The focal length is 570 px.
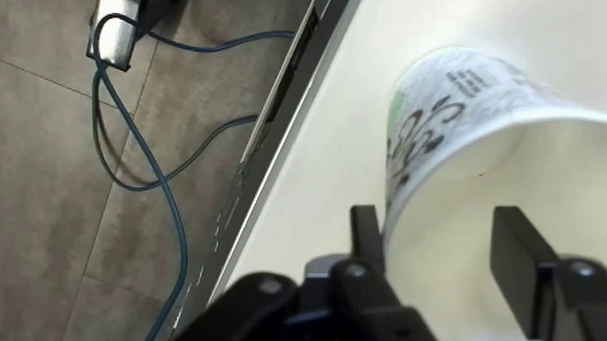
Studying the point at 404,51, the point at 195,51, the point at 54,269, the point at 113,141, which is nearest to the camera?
the point at 404,51

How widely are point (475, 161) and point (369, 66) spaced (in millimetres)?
66

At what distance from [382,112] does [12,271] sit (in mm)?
1332

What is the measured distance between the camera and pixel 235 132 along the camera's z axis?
1.160 m

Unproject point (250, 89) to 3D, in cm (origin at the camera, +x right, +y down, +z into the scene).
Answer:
(-10.1, -15.6, 111.4)

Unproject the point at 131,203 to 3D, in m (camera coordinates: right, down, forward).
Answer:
(-0.370, 0.072, 1.262)

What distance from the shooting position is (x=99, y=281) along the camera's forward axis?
1365mm

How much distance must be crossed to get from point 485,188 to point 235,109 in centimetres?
90.4

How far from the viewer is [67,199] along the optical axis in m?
1.263

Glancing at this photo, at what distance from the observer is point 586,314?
99 mm

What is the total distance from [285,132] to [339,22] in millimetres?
61

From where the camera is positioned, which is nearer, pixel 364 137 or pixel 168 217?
pixel 364 137

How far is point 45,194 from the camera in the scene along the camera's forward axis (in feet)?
4.131

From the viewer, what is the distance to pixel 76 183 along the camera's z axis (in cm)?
124.3

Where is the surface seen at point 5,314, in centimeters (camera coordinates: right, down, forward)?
(-71.3, 34.7, 142.6)

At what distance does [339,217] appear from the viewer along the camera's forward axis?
29.5 centimetres

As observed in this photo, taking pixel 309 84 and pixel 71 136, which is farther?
pixel 71 136

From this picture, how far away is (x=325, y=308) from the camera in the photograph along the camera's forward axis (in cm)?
12.0

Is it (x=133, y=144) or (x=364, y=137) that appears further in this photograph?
(x=133, y=144)

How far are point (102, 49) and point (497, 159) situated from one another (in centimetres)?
86.5

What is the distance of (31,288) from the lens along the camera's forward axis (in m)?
1.385

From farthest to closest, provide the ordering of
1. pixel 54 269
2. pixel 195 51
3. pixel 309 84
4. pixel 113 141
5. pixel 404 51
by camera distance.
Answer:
pixel 54 269 → pixel 113 141 → pixel 195 51 → pixel 309 84 → pixel 404 51

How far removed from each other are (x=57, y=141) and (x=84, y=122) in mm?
77
